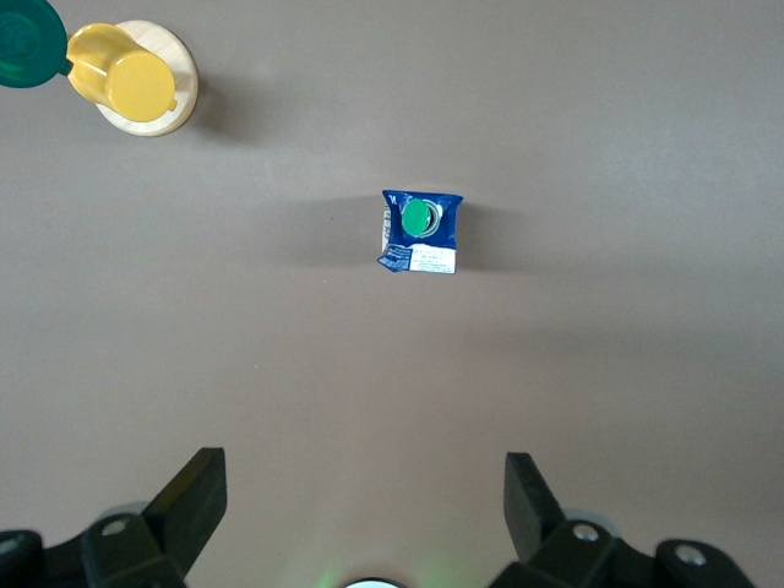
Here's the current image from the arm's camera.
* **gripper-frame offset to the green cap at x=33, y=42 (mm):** 233 to the left / 221 up / 173 forward
